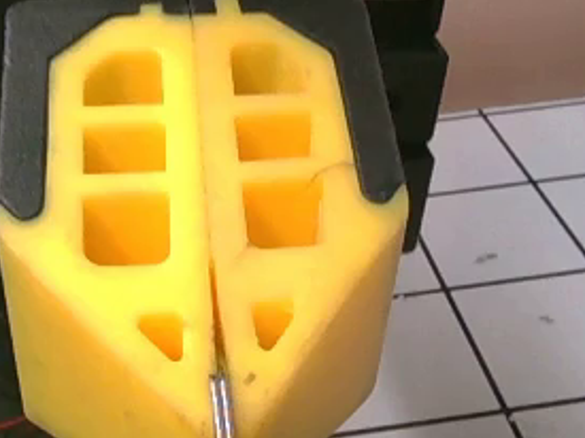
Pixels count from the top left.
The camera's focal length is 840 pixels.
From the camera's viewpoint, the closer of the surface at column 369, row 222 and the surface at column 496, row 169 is the surface at column 369, row 222.
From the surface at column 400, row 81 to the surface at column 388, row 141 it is 5.1 cm.
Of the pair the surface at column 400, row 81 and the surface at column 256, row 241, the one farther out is the surface at column 400, row 81.
